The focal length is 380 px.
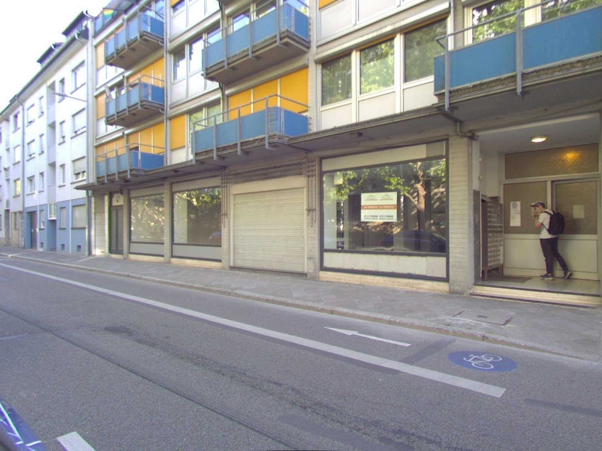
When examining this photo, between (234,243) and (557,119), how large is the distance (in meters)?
9.62

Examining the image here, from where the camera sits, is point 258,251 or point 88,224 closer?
point 258,251

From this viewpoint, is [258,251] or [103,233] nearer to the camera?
[258,251]

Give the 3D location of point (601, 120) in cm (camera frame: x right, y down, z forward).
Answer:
(553, -188, 693)

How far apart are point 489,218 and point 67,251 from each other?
81.5 ft

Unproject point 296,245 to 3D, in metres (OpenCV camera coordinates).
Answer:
(-0.14, 0.58, 10.98)

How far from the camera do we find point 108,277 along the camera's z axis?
13269 mm

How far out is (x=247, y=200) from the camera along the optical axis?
12577 mm

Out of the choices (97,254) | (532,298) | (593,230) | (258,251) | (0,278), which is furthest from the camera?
(97,254)

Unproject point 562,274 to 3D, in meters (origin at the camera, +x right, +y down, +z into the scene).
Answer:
(6.18, 1.12, 8.87)

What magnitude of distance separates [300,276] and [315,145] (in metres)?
3.65

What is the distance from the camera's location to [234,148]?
1073 cm

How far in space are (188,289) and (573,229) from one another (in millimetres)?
9710

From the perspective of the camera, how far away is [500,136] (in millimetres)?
8034

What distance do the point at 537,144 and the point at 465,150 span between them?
98.4 inches

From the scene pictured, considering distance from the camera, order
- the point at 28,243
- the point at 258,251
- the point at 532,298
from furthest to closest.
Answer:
the point at 28,243, the point at 258,251, the point at 532,298

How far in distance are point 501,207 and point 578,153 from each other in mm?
1953

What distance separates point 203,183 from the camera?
14258 mm

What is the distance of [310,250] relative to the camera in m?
10.5

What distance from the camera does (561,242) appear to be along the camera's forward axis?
8.79 m

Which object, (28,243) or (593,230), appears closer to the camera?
(593,230)

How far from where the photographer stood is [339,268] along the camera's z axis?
10028 millimetres

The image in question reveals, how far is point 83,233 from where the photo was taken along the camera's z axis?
72.6 feet
